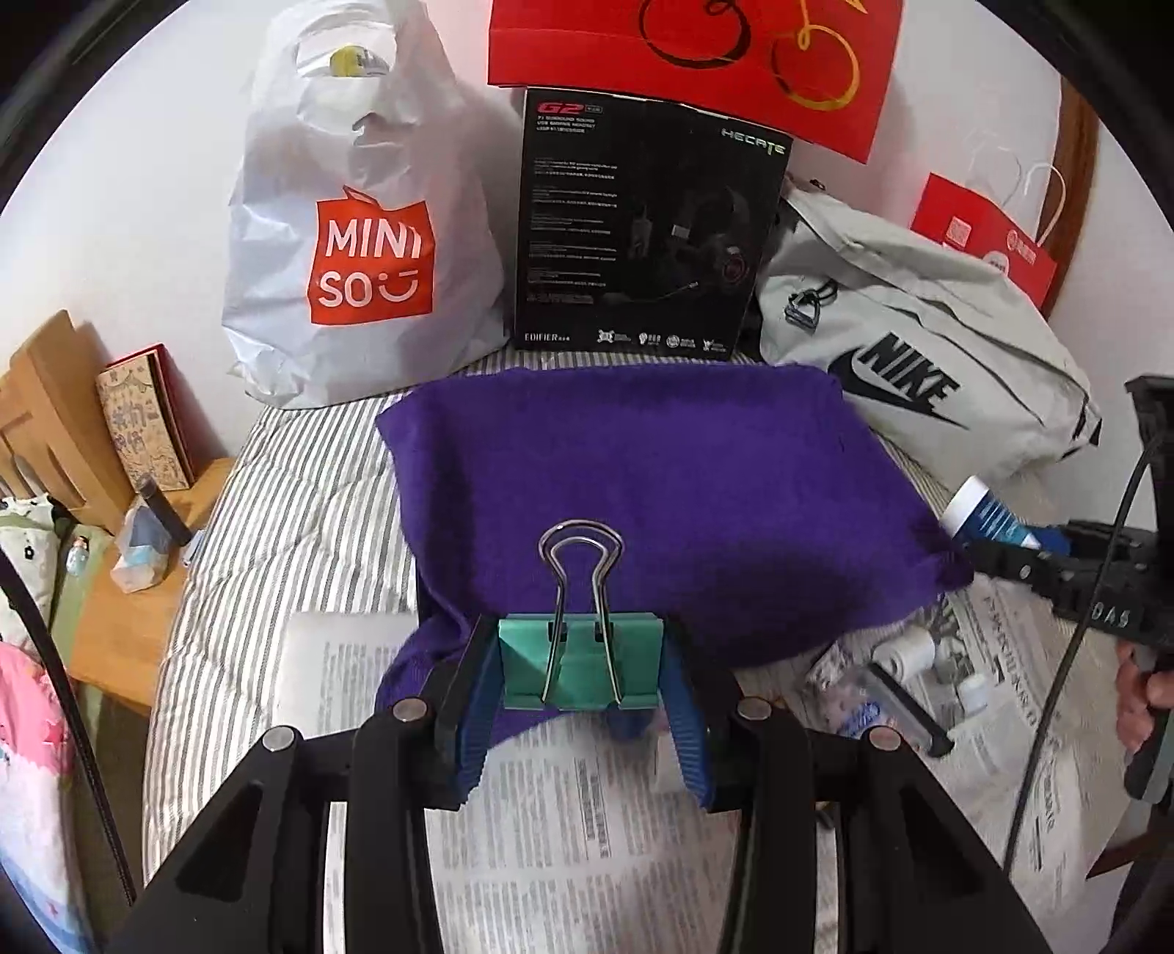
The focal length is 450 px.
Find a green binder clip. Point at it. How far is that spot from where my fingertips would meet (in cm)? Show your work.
Where the fingertips would meet: at (580, 627), depth ≈ 13.1 cm
Green binder clip: at (601, 660), depth ≈ 10.7 cm
Forward = object depth − fingertip depth = 10.7 − 13.1 = -2.4 cm
Right of the fingertips ≈ 0.5 cm
Down from the fingertips ≈ 0.3 cm
Distance = √(forward² + right² + down²) = √((-2.4)² + 0.5² + 0.3²) = 2.5 cm
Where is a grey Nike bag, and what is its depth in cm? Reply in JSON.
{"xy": [943, 356], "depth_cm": 27.9}
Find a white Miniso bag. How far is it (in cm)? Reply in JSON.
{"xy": [365, 263], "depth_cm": 22.5}
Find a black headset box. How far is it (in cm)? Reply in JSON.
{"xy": [650, 203], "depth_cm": 28.7}
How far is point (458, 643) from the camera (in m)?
0.183
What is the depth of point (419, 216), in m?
0.208
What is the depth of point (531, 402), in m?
0.305
